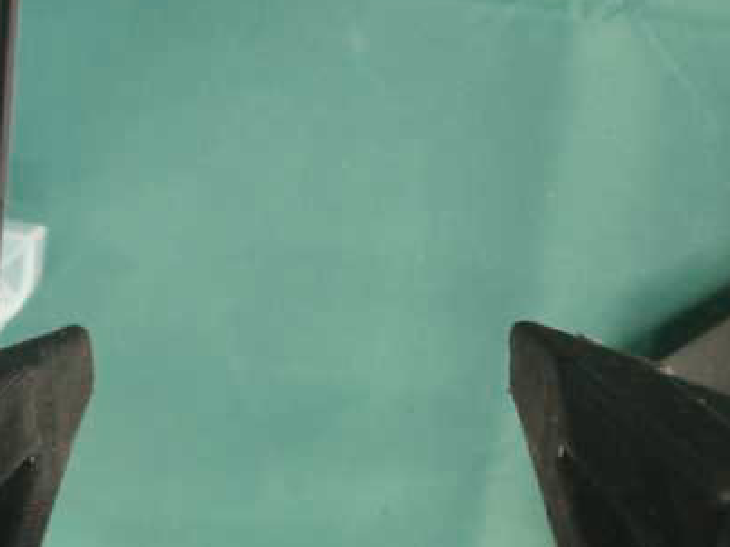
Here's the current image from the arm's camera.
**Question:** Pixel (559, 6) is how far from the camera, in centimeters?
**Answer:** 36.0 cm

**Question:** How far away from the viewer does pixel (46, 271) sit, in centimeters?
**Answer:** 38.2 cm

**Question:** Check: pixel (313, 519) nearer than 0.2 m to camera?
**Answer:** no

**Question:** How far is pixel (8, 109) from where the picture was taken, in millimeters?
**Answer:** 273 mm

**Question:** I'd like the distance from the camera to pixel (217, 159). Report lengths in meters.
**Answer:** 0.373 m

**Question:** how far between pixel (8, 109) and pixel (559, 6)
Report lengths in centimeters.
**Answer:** 17.2 cm

